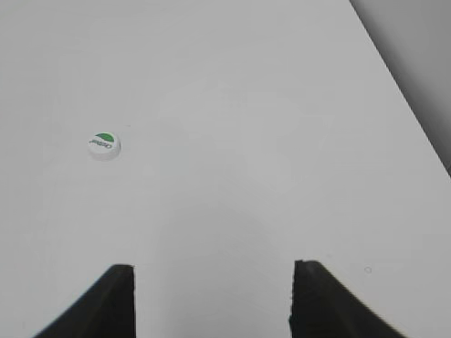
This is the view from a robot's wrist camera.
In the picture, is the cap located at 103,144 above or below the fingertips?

above

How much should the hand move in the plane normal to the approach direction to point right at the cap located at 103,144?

left: 105 millimetres / down: 58 millimetres

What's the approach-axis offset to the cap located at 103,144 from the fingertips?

approximately 329 millimetres

